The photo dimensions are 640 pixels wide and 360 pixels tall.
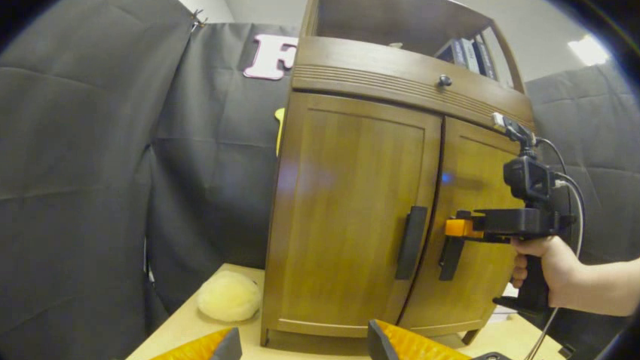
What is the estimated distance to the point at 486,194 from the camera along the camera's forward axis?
0.976 feet

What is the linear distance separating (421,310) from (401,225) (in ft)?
0.541

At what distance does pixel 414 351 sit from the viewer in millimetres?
77

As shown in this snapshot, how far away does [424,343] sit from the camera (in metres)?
0.083

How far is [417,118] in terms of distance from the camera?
0.293 m

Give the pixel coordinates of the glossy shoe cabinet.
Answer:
[347, 212]

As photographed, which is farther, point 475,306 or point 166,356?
point 475,306

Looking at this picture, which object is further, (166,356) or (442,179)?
(442,179)

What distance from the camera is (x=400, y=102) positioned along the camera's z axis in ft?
0.952

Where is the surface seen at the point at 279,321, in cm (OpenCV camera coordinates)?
(-5.5, 22.8, 28.7)

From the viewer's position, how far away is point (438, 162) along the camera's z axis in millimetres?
297

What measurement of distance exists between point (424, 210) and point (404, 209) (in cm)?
2.7

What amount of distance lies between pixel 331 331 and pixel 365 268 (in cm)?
12.8

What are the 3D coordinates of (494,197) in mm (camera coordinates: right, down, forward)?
(268, 20, 299)

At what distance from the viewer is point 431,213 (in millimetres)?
298

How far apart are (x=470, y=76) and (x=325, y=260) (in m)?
0.391

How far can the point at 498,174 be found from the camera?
0.299 meters
